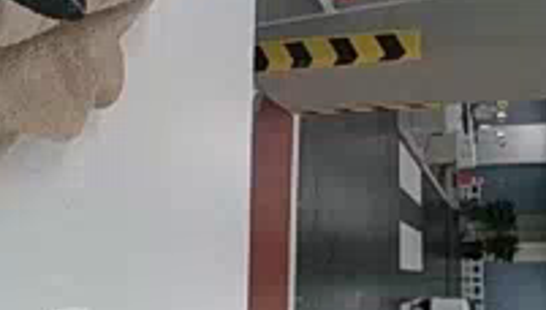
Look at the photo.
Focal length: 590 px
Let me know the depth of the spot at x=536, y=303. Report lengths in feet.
43.9 feet.
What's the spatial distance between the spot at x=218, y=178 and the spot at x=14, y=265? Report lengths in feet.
0.9 feet.
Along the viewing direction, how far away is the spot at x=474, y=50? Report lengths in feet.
7.3 feet.
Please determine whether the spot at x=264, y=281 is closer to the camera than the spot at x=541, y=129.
Yes.
